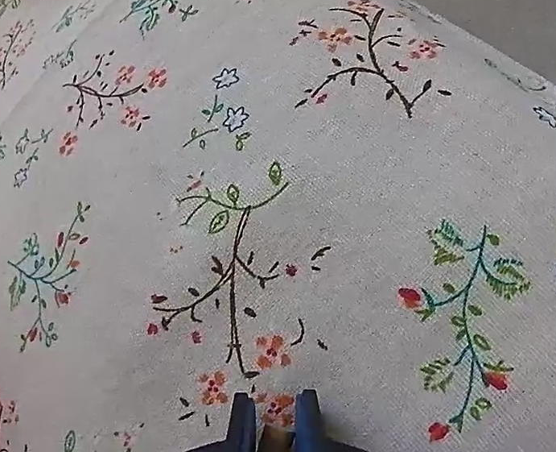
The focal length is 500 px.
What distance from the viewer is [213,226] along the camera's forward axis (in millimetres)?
149

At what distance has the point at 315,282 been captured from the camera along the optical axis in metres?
0.13

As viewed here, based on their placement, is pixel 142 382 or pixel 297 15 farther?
pixel 297 15

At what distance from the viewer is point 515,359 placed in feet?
0.35

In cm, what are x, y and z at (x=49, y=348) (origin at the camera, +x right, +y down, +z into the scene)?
(-8.2, 4.2, 16.0)

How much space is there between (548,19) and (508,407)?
0.46m

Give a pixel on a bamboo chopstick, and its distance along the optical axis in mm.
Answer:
(274, 441), 121 mm

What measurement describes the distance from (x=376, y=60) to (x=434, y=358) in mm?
91

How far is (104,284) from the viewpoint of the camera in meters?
0.16

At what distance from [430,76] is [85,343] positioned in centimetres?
13.8

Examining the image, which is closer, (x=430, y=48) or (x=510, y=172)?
(x=510, y=172)

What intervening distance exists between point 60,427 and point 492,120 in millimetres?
167

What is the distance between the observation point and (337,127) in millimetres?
145

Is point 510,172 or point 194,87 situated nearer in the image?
point 510,172

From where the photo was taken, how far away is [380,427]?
113 millimetres

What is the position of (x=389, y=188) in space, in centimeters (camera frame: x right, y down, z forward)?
(3.0, -1.1, 13.3)

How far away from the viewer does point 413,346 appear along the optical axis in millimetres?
116

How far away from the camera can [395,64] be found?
0.476 feet
